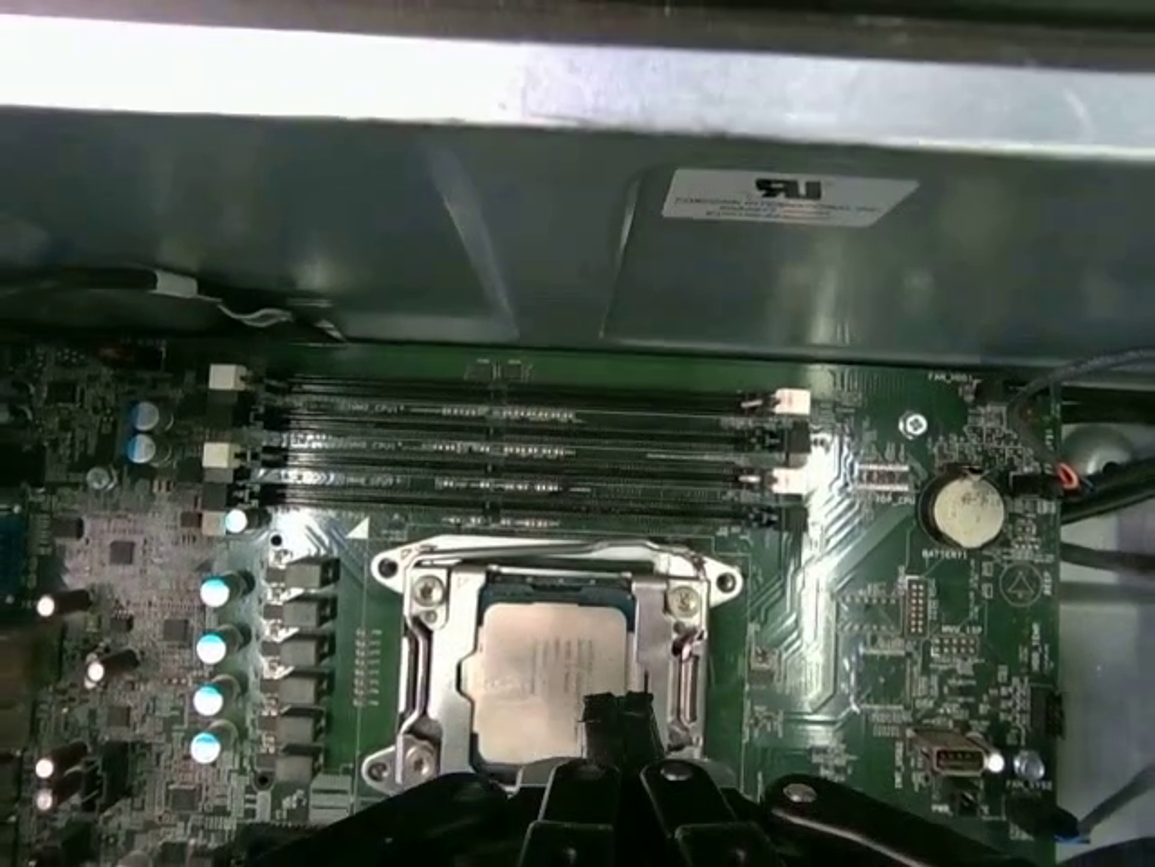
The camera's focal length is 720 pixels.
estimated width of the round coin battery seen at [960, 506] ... 24 millimetres
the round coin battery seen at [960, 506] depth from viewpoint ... 198 millimetres
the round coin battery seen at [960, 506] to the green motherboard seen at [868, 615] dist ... 40 millimetres
